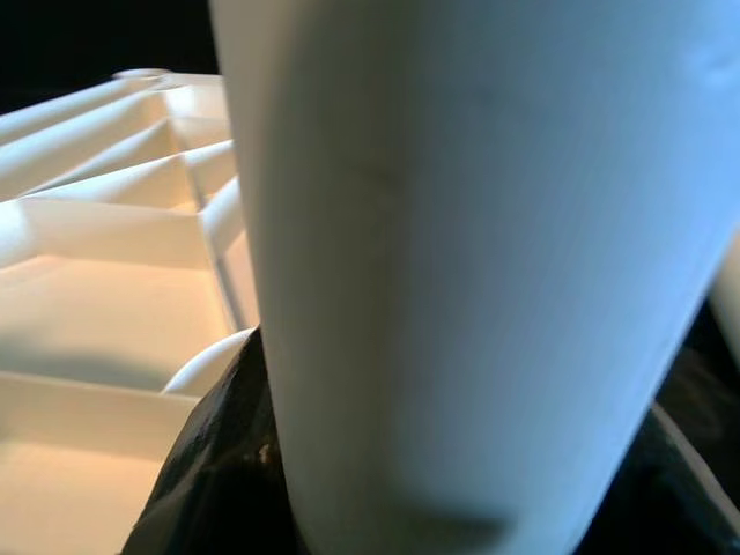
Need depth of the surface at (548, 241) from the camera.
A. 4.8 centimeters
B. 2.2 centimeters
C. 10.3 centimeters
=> A
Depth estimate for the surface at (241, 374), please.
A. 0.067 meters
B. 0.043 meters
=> A
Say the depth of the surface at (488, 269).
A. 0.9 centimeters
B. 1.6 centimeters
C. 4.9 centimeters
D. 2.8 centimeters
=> C
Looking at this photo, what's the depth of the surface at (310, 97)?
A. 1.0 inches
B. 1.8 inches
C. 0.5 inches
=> B
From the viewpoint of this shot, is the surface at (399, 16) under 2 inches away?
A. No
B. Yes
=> B
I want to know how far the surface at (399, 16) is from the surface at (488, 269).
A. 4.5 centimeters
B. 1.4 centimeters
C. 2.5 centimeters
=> C
